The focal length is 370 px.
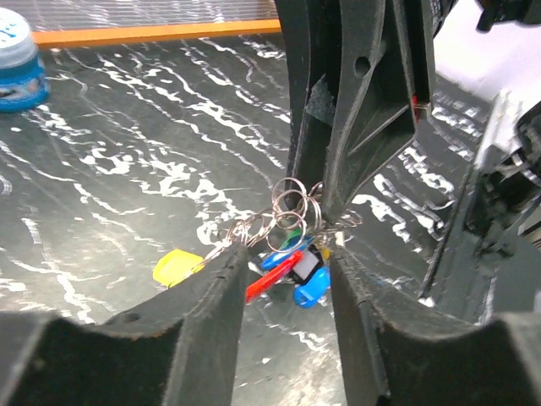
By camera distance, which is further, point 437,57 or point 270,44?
point 437,57

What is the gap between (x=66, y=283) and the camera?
291 millimetres

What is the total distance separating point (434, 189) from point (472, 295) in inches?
5.58

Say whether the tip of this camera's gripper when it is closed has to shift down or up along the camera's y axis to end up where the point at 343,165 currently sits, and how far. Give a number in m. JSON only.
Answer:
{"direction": "up", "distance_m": 0.039}

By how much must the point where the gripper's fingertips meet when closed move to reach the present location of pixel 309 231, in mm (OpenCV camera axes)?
(14, -4, 46)

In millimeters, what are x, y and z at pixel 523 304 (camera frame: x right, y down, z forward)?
(286, 114, 391)

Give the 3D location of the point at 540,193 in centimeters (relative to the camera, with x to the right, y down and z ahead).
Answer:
(33.8, -1.2, 43.4)

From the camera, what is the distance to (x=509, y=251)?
0.423 m

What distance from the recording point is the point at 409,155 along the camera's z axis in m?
0.487

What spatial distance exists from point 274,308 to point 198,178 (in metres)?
0.151

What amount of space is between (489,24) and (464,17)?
0.474 metres

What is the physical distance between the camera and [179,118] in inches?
16.52

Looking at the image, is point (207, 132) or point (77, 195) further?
point (207, 132)

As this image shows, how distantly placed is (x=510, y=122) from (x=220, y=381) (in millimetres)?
708

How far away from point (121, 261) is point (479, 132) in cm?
55.3

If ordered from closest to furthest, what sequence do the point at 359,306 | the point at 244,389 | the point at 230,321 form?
the point at 359,306 → the point at 230,321 → the point at 244,389

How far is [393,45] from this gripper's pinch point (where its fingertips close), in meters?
0.115

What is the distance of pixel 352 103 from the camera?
0.584ft

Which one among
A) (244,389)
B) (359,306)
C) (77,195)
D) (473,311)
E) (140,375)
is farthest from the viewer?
(473,311)

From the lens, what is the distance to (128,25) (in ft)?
1.587

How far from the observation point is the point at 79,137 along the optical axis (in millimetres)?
372

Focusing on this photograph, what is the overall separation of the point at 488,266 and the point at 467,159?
178mm

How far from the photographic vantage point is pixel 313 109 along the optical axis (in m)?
0.198

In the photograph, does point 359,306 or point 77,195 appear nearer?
point 359,306

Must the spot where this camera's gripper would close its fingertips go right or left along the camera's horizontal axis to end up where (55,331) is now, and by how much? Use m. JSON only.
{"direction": "left", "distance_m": 0.027}

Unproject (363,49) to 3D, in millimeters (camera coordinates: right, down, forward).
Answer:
(44, -72, 169)

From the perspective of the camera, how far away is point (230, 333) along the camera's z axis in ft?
0.347
